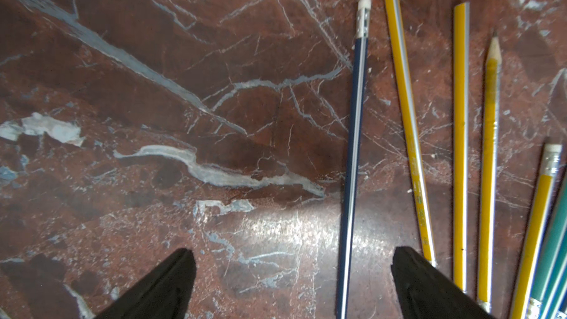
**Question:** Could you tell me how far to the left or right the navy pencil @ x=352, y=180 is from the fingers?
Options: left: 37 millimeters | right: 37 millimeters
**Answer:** right: 37 millimeters

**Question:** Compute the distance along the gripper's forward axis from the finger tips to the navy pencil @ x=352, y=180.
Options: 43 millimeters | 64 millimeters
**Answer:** 43 millimeters

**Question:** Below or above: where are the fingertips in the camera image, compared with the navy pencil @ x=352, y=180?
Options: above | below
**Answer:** below

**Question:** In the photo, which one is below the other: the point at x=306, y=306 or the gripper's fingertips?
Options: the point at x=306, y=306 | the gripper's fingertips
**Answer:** the point at x=306, y=306

